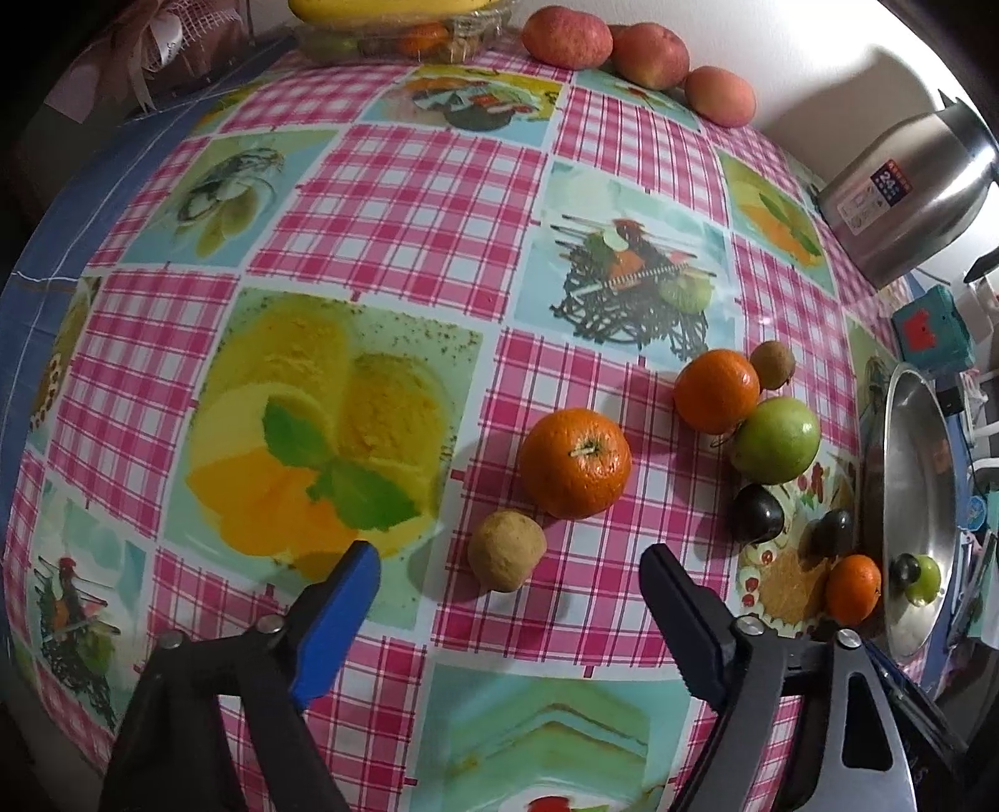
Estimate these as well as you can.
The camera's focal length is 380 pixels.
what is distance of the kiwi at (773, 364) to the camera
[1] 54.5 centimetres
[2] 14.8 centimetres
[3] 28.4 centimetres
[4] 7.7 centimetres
[2] 14.8 centimetres
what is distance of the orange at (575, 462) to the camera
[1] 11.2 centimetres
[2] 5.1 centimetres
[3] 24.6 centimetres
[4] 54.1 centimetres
[1] 11.2 centimetres
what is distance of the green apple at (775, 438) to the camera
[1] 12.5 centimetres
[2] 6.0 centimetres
[1] 12.5 centimetres
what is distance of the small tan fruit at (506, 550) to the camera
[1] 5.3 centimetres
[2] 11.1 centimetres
[2] 11.1 centimetres
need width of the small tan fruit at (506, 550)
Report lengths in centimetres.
2.2 centimetres
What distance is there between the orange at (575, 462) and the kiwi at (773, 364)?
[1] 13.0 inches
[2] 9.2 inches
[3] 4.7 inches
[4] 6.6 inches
[3] 4.7 inches
